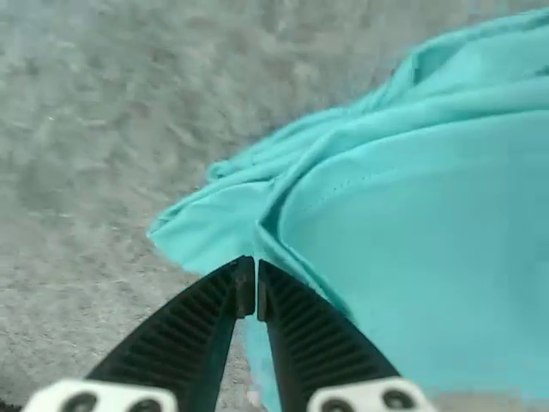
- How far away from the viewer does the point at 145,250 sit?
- ~18.0 cm
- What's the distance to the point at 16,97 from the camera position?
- ~14.5 cm
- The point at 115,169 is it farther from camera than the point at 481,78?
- yes
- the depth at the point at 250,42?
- ~13.1 cm
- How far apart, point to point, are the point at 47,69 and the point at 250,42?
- ~7.4 cm
